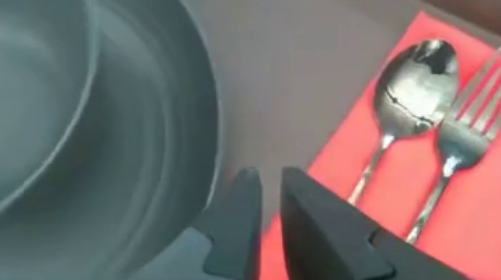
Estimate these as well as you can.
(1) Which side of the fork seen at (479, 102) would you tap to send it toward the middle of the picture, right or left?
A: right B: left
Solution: A
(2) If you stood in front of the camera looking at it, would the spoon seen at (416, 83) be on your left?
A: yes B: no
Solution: A
